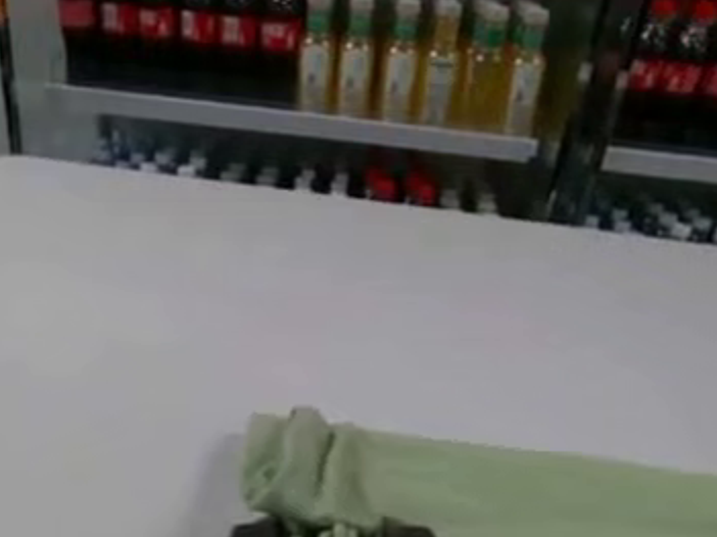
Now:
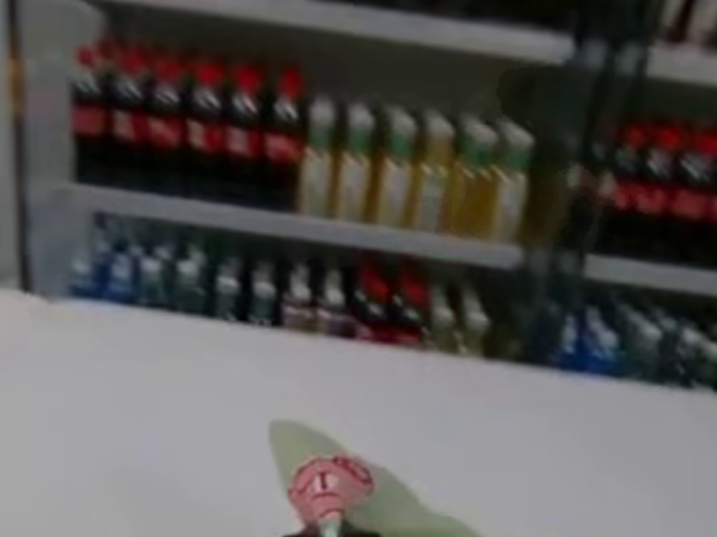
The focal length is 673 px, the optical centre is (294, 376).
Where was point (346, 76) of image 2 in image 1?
out of view
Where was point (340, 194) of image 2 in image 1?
[341, 86]
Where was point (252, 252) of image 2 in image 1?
[256, 155]
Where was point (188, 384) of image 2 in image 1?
[114, 227]
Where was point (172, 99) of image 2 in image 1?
out of view
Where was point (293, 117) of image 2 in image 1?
[287, 0]
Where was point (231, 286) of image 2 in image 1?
hidden
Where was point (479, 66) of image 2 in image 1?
out of view
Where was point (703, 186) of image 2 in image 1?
out of view
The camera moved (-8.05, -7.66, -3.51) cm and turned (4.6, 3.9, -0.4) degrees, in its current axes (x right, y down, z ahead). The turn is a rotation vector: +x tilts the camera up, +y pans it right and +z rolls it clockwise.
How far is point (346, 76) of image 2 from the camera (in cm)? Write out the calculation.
Same point in image 1: out of view, so can't triangulate
Depth ≈ 143.2 cm
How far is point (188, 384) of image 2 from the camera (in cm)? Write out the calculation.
Same point in image 1: (114, 227)
Lens distortion: small
Corrected for the turn = (114, 227) rotated by (-4.6, -3.9, 0.4) degrees = (68, 279)
Parallax in x = 68 - 188 = -120 px
Pixels from centre = 68 - 294 = -226 px
Depth = (focal length · move right - pixels from centre · move ahead) / parallax = (673 · (-8.05) - (-226) · (-3.51)) / (-120) = (-5417.65 - 793.26) / (-120) = -6210.91 / (-120) = 51.8 cm
